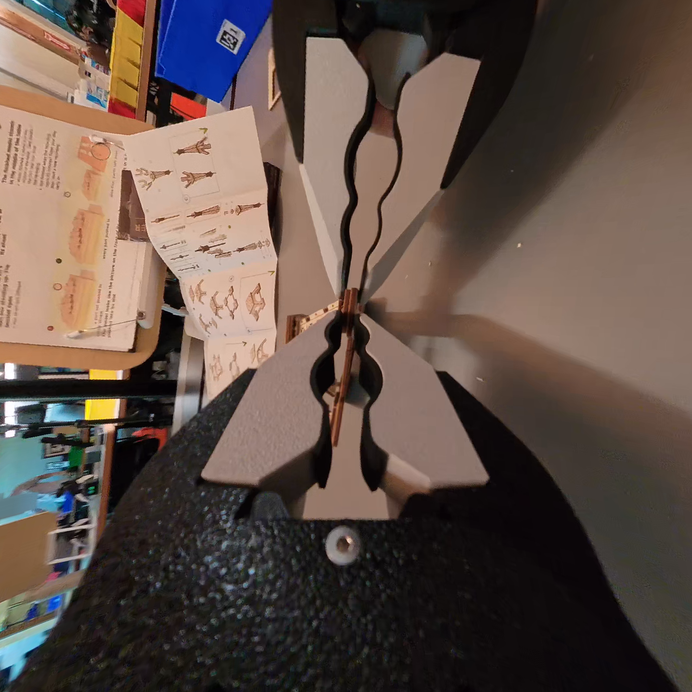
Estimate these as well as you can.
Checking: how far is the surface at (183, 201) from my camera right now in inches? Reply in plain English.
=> Estimated at 13.9 inches.
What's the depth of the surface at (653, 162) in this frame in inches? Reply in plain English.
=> I'd estimate 4.5 inches.
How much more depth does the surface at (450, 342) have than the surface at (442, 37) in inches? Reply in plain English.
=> The surface at (450, 342) sits 2.7 inches further back.
